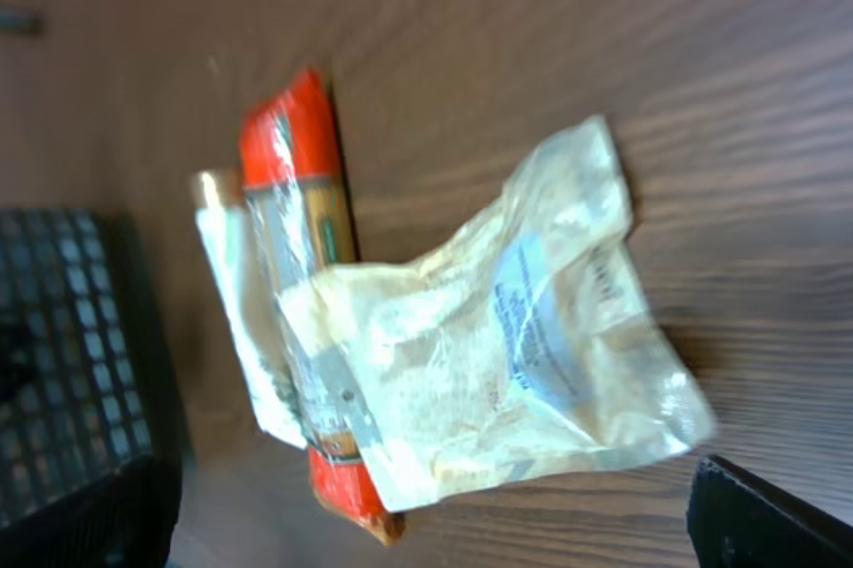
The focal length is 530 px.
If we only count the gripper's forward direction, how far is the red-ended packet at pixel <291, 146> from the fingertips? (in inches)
approx. 10.1 inches

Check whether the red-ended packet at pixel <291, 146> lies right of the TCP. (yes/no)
no

